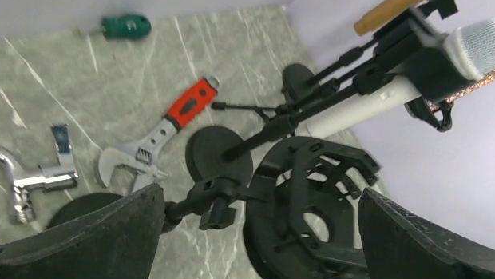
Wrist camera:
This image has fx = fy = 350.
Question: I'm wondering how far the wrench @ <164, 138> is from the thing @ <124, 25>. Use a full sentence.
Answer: A string stretched from the thing @ <124, 25> to the wrench @ <164, 138> would measure 15.5 centimetres.

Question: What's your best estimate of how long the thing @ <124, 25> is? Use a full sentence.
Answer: Taking its longest dimension, the thing @ <124, 25> measures about 6.1 centimetres.

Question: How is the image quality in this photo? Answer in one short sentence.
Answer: The image is low resolution and somewhat soft, but the main objects can still be made out.

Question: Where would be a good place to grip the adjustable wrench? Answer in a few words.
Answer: Around its red and black handle.

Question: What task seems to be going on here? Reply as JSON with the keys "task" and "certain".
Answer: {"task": "possibly picking up or sorting items on a surface", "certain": false}

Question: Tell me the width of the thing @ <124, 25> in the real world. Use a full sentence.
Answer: From the image, the width of the thing @ <124, 25> is estimated at 3.2 centimetres.

